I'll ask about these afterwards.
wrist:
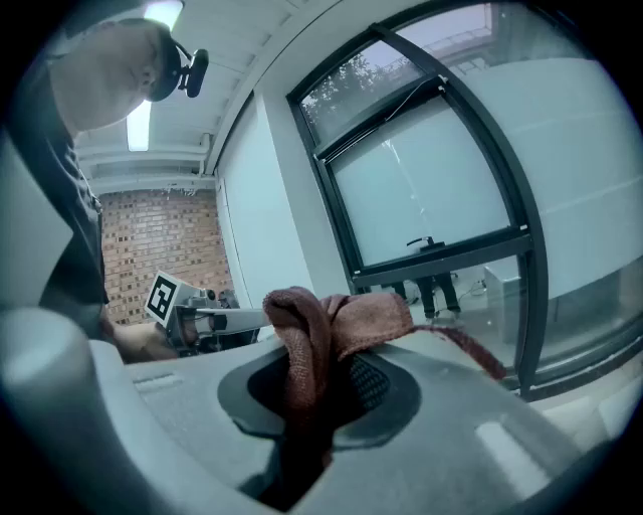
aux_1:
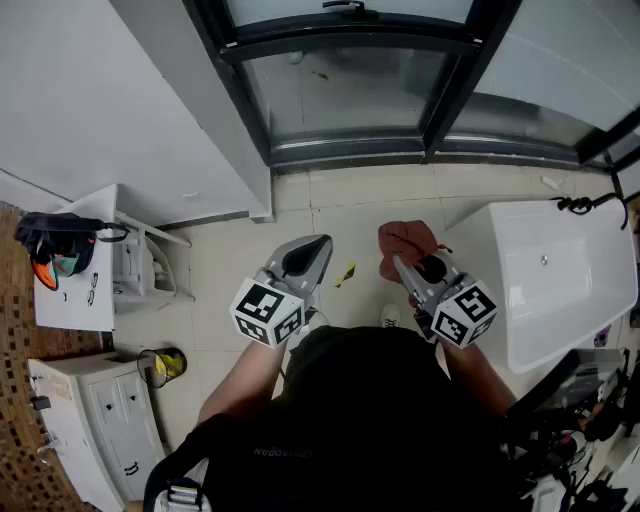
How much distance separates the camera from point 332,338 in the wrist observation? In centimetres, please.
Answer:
8.5 cm
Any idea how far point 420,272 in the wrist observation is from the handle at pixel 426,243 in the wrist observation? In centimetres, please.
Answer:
14.9 cm
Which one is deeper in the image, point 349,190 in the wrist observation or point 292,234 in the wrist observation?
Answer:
point 349,190 in the wrist observation
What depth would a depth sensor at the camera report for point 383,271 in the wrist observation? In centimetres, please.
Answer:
78.1 cm
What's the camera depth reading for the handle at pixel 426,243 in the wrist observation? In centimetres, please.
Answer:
64.8 cm
